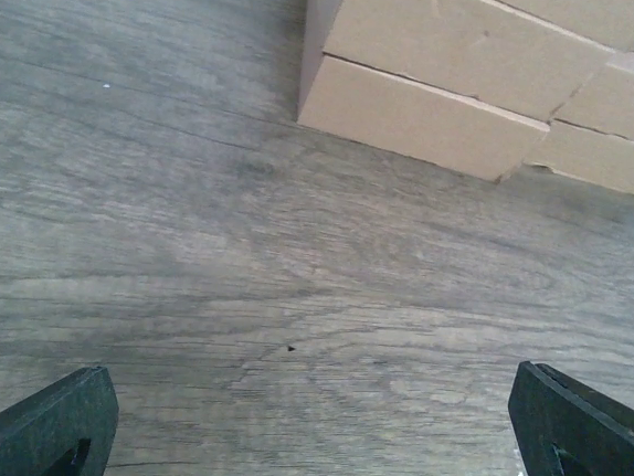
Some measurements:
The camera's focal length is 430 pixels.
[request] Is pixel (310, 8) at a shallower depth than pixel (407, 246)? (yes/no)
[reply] No
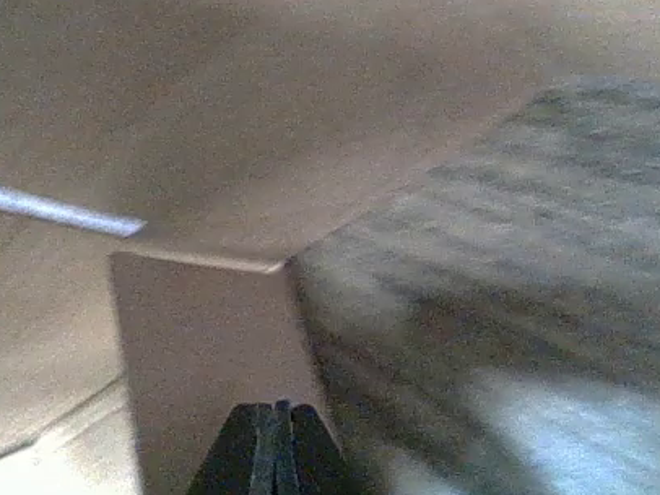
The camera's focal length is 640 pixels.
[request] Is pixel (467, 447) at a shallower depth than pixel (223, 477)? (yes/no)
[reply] No
